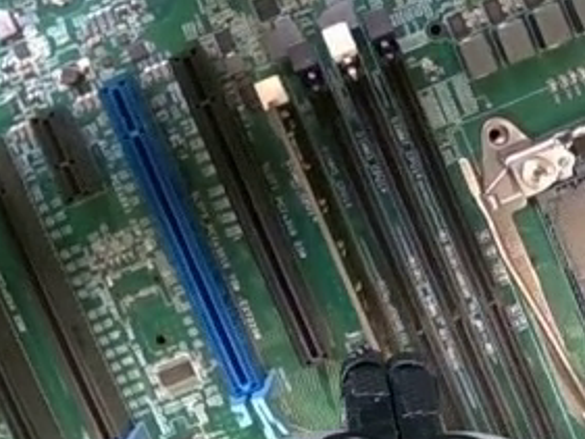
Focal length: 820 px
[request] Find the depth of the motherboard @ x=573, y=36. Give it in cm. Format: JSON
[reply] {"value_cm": 21.1}
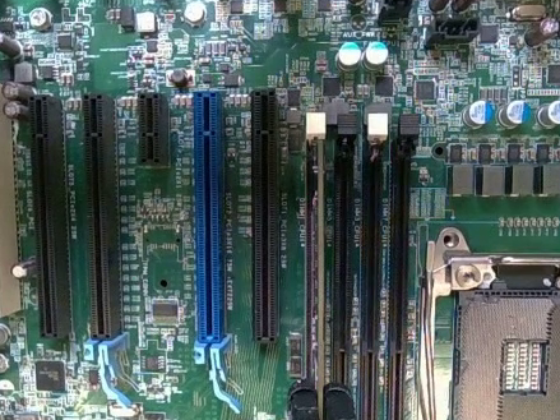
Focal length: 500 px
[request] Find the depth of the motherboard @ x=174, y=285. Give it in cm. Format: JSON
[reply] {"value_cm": 19.1}
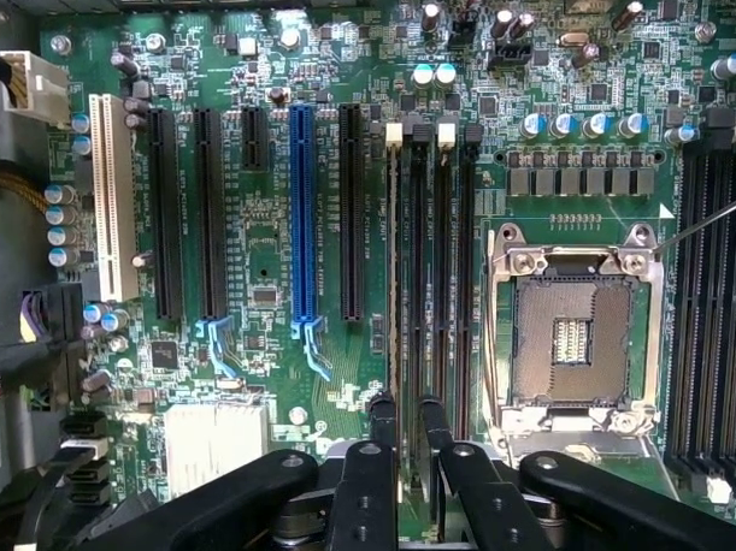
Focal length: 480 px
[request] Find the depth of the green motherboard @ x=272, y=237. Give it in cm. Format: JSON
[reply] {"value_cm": 20.9}
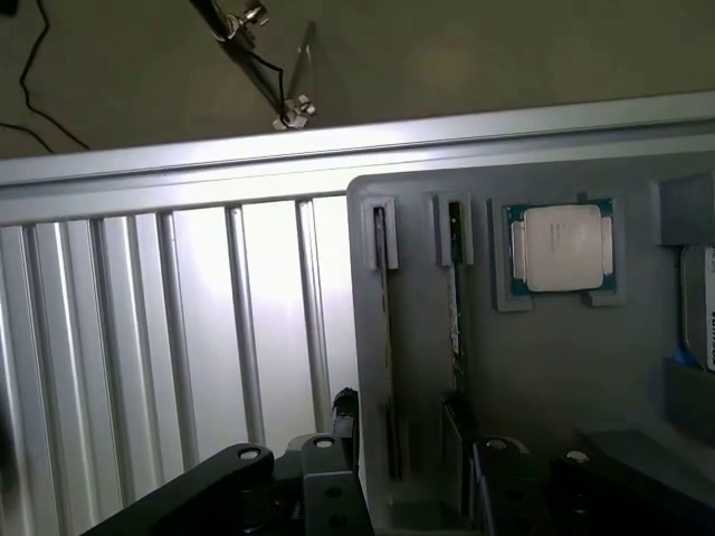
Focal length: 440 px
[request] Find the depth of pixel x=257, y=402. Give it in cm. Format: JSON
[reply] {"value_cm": 24.9}
